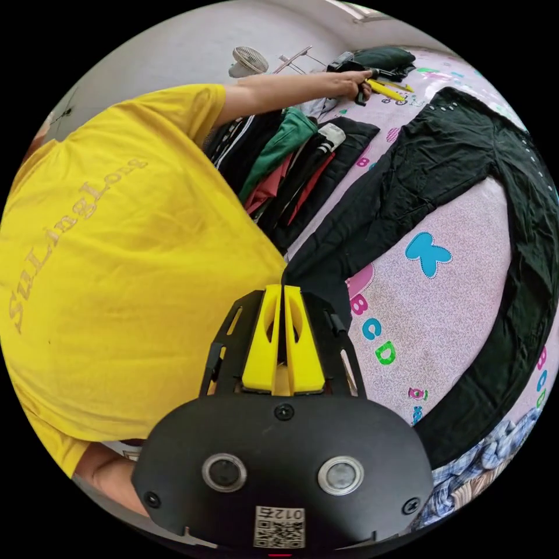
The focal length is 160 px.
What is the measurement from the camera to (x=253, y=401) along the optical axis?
47 millimetres

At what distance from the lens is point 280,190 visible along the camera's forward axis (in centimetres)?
58.4

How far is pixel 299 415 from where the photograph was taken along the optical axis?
4.3 cm

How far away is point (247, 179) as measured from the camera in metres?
0.52

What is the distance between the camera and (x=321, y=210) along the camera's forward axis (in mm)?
630

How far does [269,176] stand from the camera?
523 mm

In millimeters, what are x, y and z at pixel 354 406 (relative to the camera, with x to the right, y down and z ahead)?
(26, 42, 44)

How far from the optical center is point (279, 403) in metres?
0.05

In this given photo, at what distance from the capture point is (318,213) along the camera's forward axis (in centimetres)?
63.7

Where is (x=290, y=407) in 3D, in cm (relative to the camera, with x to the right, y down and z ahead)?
(0.3, 4.1, 4.6)

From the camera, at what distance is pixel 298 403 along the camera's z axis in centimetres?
4.7
